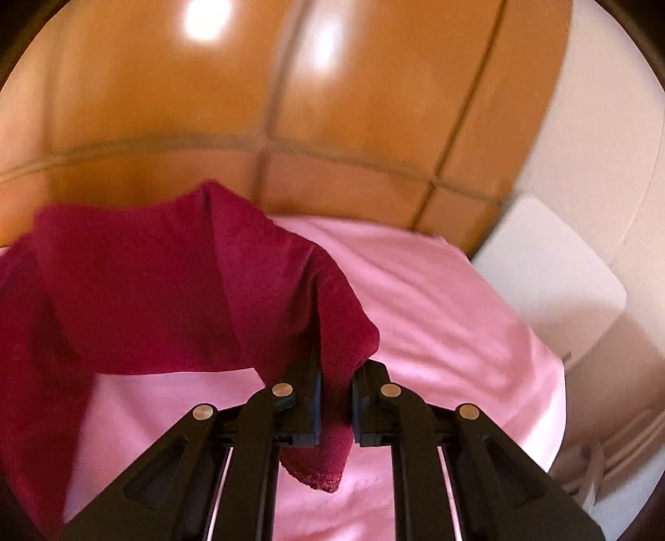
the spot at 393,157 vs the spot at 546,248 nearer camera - The spot at 393,157
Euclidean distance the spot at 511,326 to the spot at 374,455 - 393 mm
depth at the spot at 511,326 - 414 mm
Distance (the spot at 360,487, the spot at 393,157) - 552 mm
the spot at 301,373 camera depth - 86 mm
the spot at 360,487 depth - 168 mm
